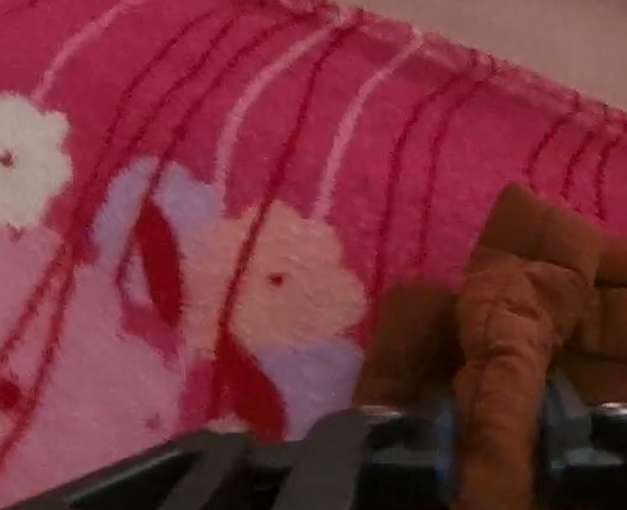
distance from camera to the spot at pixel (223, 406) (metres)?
0.164 m

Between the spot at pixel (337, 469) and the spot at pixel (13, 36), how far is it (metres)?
0.201 m

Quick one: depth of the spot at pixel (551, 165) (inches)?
9.7 in

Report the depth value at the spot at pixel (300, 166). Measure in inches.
8.5 in

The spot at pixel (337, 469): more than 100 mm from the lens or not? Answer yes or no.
No

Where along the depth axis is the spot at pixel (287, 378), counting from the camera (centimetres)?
17.2 cm

